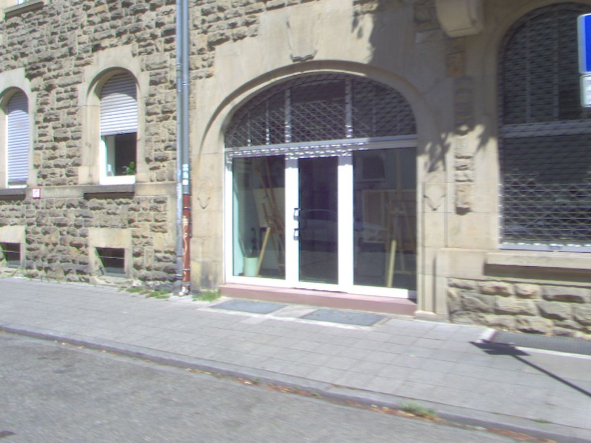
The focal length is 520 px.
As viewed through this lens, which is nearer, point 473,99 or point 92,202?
point 473,99

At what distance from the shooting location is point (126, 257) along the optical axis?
31.3ft

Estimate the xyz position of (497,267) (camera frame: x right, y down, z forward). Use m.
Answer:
(2.38, 0.51, 5.91)

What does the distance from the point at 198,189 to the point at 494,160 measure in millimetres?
4783

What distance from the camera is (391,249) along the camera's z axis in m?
7.73

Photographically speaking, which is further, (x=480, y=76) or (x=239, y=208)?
(x=239, y=208)

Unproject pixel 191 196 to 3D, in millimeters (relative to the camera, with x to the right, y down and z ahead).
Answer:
(-1699, -402, 8720)

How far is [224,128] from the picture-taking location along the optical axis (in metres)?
8.47

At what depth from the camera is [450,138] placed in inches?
246

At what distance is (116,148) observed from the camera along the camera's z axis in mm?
10652

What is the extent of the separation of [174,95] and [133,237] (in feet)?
8.24

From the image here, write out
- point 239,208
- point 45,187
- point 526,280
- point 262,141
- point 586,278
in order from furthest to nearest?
point 45,187
point 262,141
point 239,208
point 526,280
point 586,278

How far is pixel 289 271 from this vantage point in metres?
8.07

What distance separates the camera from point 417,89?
6.48 m

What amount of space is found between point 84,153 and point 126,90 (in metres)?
1.42

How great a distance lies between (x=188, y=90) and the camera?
8.56 meters

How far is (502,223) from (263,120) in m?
3.93

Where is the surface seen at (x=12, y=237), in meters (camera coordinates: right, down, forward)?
(-5.94, 0.30, 11.51)

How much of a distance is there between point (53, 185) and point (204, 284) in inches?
167

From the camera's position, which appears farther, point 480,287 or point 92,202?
point 92,202

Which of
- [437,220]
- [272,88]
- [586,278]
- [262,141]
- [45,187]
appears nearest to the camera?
[586,278]

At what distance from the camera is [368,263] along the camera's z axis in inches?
373

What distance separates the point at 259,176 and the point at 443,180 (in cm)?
434
